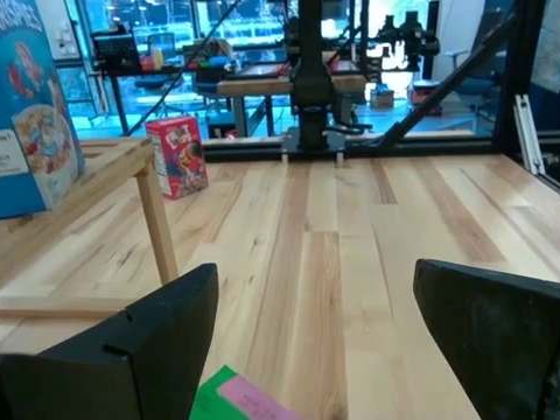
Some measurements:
Query: camera to the surface at [198, 323] distance pls
Report lengths in meters.
Result: 0.089 metres
Query: Which object, the surface at [196, 208] or the surface at [518, 394], has more distance to the camera?
Result: the surface at [196, 208]
Query: Pick the nearer of the surface at [39, 313] and the surface at [300, 112].
Result: the surface at [39, 313]
